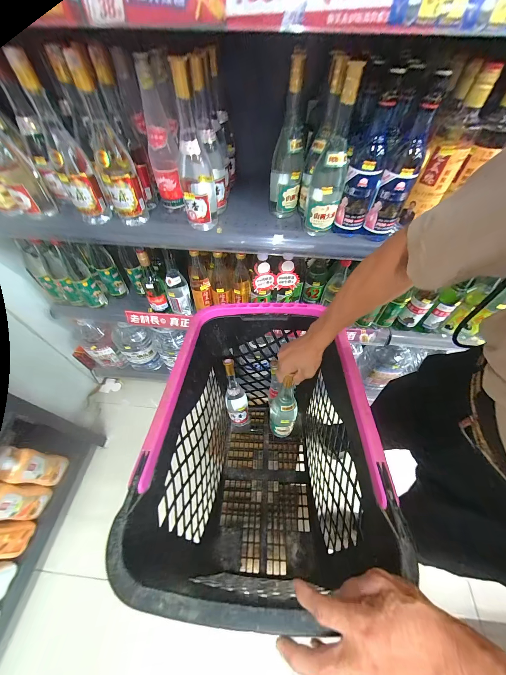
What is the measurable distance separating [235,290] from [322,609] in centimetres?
66.6

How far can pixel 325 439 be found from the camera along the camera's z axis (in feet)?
1.87

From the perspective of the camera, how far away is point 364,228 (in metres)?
0.55

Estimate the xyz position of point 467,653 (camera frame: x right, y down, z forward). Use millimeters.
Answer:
(181, 267, 205)

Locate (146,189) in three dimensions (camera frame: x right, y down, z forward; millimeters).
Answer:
(-262, -362, 596)

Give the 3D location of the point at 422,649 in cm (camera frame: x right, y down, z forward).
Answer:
(14.9, 27.6, 21.5)

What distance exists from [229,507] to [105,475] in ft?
2.31

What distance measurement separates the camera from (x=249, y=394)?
830mm

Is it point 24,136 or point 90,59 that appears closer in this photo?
point 90,59

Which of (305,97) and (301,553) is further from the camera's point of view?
(301,553)

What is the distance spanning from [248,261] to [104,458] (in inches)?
41.79

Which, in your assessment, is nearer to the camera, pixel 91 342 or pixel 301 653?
pixel 301 653

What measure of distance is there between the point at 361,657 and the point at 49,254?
102.8cm

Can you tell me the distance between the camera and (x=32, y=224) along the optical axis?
589 mm

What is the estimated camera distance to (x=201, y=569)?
1.962 ft

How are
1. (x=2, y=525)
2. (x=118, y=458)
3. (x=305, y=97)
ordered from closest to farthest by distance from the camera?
(x=305, y=97) < (x=2, y=525) < (x=118, y=458)

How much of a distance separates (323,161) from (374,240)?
203 millimetres

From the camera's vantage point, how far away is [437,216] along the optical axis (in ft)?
0.92

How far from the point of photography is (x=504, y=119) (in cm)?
39.9

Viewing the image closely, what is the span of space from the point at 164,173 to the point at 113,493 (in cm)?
126.4

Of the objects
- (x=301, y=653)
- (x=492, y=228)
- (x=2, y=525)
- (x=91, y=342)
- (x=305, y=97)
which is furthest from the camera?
(x=91, y=342)

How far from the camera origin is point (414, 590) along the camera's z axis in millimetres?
245

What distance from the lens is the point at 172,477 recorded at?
43.9cm
